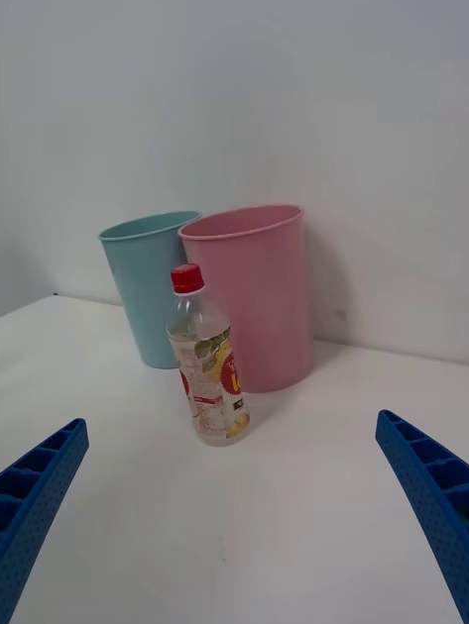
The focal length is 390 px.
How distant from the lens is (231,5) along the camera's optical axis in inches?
19.27

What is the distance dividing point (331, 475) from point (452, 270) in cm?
28.5

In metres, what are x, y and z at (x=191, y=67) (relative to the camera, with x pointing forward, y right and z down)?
(0.558, -0.061, -0.352)

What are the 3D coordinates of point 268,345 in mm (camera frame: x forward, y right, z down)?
(498, 43, 42)

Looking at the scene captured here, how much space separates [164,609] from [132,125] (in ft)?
2.228

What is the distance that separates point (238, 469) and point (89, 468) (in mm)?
179

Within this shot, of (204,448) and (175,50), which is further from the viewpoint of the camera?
(175,50)

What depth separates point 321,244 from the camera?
0.555 meters

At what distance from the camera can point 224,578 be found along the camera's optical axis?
309mm

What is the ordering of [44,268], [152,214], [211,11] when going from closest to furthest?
[211,11]
[152,214]
[44,268]

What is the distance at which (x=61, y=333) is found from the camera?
0.849 meters

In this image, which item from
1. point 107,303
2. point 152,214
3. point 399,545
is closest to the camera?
point 399,545

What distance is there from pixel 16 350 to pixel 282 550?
2.309ft

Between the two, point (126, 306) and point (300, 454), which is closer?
point (300, 454)

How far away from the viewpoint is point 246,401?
517mm

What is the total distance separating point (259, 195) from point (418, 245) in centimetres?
23.3

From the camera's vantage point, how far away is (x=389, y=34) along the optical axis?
16.13 inches

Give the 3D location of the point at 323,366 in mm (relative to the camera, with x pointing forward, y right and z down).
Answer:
(560, 128, 79)

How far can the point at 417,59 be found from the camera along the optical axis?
405mm

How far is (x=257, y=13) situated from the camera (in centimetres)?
47.6

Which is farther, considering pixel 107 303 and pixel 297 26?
pixel 107 303

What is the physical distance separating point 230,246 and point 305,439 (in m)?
0.233

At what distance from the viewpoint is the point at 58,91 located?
2.453 feet
